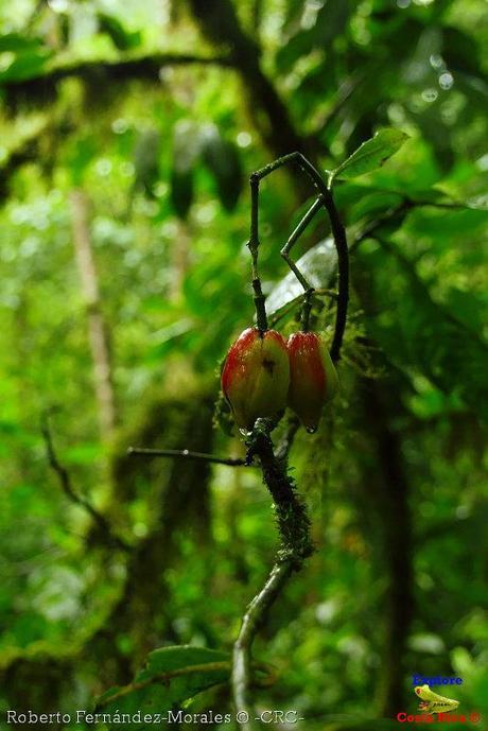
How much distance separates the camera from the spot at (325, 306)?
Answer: About 41.4 centimeters from the camera.
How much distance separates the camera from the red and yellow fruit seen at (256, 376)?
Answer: About 30.1 centimeters from the camera.
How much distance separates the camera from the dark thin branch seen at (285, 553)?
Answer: About 30.9 centimeters from the camera.
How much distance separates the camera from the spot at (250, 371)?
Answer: About 30.1 centimeters from the camera.
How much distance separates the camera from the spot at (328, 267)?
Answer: About 42.2 centimeters from the camera.
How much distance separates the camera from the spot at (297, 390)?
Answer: About 31.4 centimeters from the camera.
